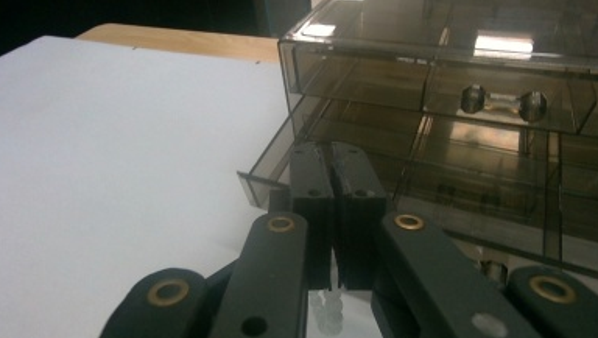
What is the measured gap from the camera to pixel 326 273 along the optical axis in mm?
85

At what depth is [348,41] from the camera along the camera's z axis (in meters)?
0.18

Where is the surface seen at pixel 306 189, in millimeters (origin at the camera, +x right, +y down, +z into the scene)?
(2, 5, 84)

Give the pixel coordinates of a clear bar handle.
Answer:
[505, 105]

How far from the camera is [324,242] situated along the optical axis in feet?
0.27

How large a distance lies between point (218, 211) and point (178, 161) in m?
0.07

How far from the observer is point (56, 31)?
3.130 ft

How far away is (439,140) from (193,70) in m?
0.28

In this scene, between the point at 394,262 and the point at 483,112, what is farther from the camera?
the point at 483,112

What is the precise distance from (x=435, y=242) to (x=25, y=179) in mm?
348

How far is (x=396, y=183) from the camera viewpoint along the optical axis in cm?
23.8

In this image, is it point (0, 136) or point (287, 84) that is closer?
point (287, 84)

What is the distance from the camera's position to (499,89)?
0.16 metres

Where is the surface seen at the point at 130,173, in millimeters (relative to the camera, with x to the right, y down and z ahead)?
(-142, 4, 284)

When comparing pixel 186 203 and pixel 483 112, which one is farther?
pixel 186 203

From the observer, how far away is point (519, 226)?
8.03 inches

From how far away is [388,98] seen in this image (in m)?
0.18

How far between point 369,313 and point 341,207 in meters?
0.12
